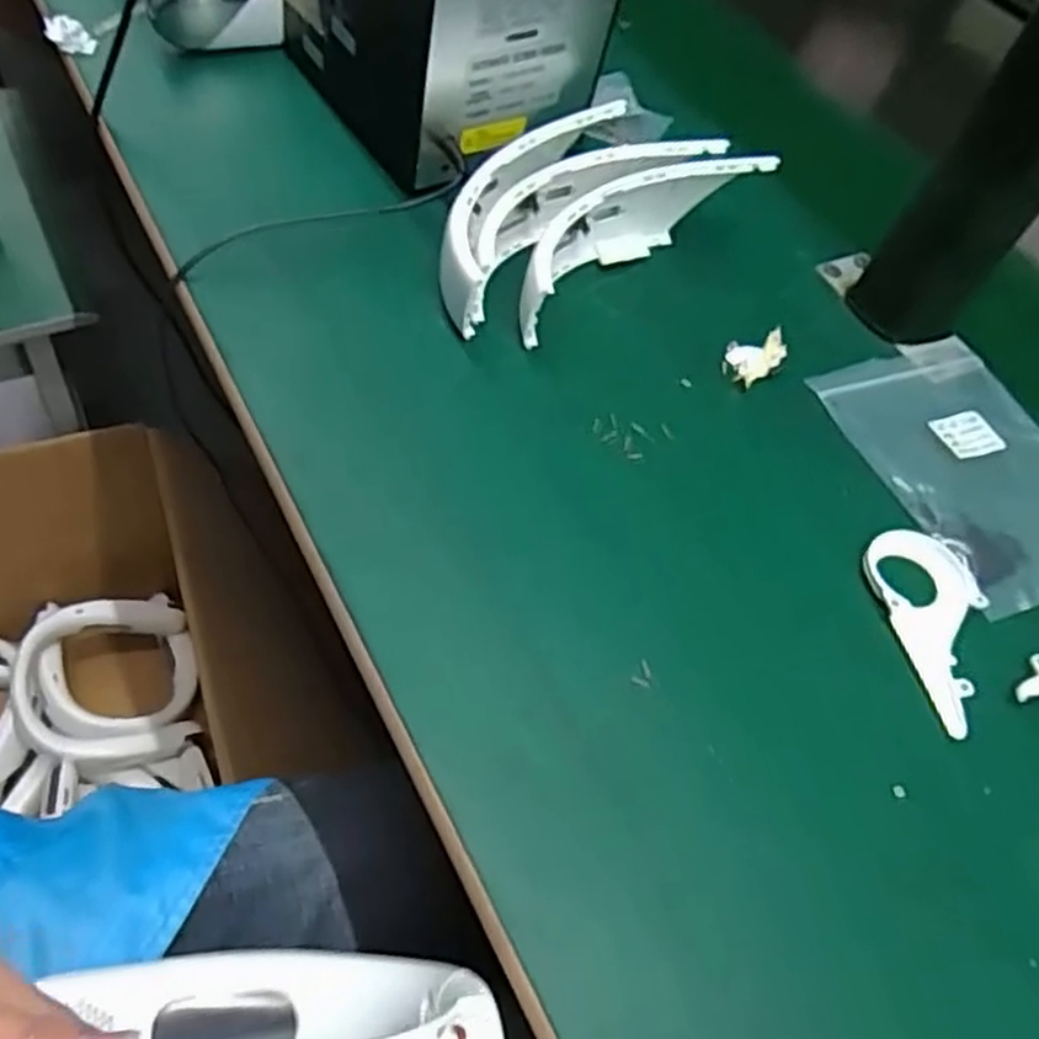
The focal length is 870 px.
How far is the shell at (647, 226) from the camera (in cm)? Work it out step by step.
Endpoints: (522, 342), (777, 155)
True size ≈ 17.6 cm
Size in the image = √((777 - 522)² + (342 - 155)²) = 316 px
Depth = focal length × true size / size in the image = 870 × 17.6 / 316 = 48.5 cm
